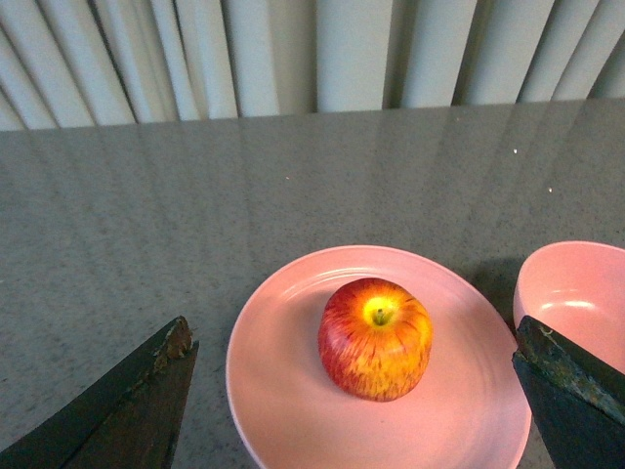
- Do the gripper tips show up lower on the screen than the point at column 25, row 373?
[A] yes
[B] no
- B
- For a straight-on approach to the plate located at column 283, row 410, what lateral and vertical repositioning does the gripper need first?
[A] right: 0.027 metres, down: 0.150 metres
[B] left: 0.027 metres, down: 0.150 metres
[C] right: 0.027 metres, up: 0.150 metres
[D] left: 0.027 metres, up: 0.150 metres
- B
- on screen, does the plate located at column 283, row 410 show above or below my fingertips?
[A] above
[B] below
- B
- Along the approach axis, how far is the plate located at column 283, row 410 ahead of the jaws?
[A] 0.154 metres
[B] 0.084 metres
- B
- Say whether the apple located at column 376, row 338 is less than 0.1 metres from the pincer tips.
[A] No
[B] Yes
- A
